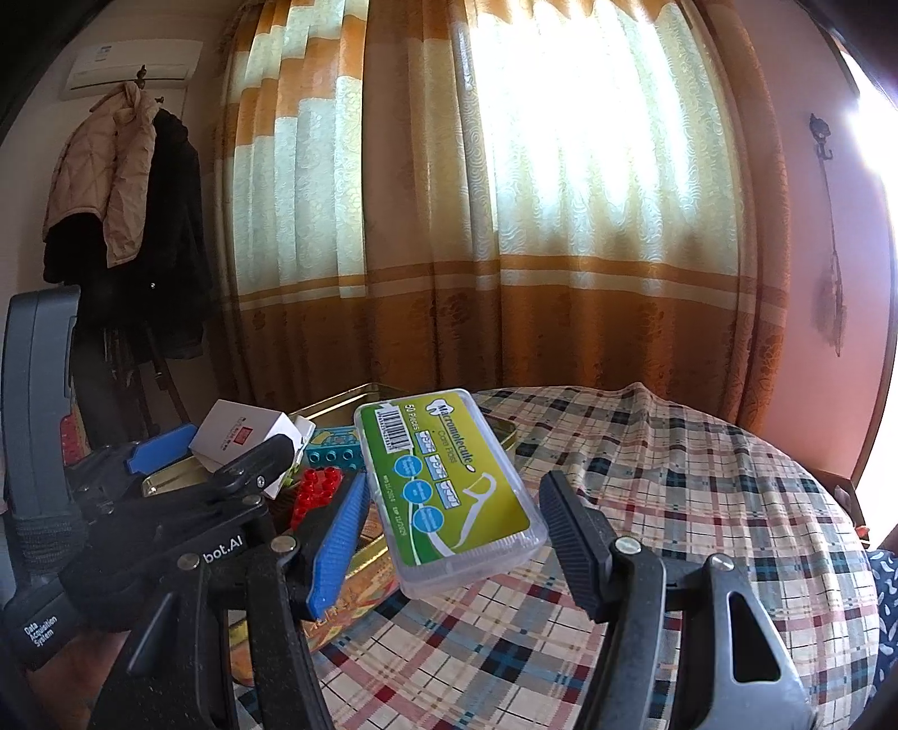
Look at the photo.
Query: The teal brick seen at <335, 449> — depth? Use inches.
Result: The camera is separated from the teal brick seen at <335, 449> by 11.4 in.
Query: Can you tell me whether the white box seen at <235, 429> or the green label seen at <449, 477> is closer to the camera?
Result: Of the white box seen at <235, 429> and the green label seen at <449, 477>, the shallower in depth is the green label.
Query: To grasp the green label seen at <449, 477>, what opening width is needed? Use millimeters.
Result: In reality, the green label seen at <449, 477> is 41 mm wide.
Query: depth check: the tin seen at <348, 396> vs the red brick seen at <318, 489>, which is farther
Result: Checking the tin seen at <348, 396> against the red brick seen at <318, 489>, the farther from the camera turns out to be the tin.
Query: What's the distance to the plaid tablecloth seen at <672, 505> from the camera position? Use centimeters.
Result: In camera coordinates, the plaid tablecloth seen at <672, 505> has a depth of 23.7 cm.
